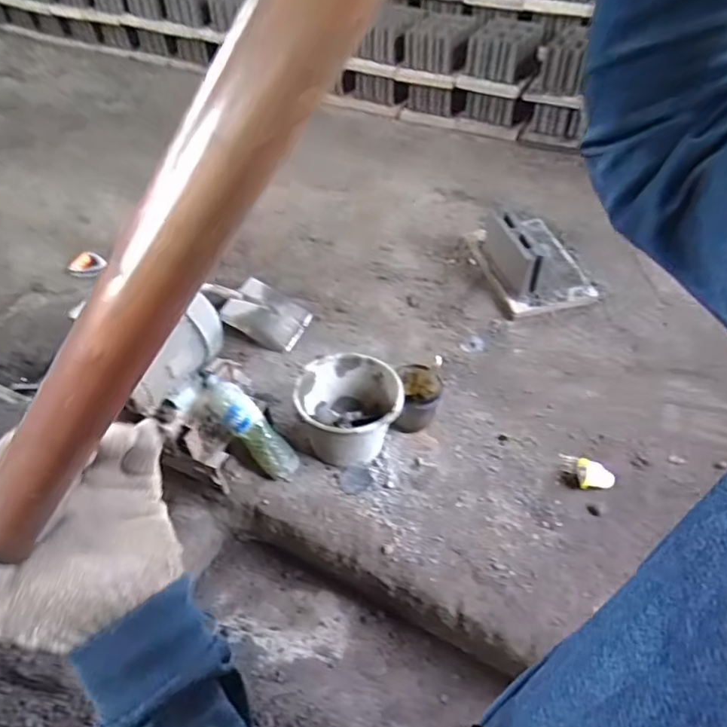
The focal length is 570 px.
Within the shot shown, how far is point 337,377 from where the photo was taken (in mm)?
1454

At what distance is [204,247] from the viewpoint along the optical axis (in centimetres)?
22.6

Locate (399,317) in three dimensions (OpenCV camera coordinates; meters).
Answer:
(0.114, -0.142, 1.824)

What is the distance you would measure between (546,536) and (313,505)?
535mm

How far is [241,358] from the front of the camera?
1.775 m

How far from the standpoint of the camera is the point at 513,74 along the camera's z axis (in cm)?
236.9

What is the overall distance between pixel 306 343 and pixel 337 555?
731 mm

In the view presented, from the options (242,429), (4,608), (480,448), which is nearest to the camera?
(4,608)

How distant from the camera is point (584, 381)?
5.300ft

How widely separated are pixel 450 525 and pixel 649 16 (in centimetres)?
112.1

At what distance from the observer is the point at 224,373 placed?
1.410 metres

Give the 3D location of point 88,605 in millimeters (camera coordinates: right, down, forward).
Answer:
(-150, 132, 295)

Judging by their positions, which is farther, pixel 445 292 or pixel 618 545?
pixel 445 292

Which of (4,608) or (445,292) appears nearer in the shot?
(4,608)

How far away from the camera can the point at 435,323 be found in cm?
179.0

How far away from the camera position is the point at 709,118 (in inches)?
12.50

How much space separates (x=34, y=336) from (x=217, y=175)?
1.838 meters

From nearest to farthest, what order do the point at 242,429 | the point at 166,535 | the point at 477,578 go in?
the point at 166,535
the point at 477,578
the point at 242,429

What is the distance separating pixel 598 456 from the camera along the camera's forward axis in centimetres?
142.1

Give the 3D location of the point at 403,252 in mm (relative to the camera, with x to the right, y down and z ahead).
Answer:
(138, -385, 2023)

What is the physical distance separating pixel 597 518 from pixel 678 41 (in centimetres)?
119.2

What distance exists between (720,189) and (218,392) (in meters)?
1.135

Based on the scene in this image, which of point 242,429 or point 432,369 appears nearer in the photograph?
point 242,429
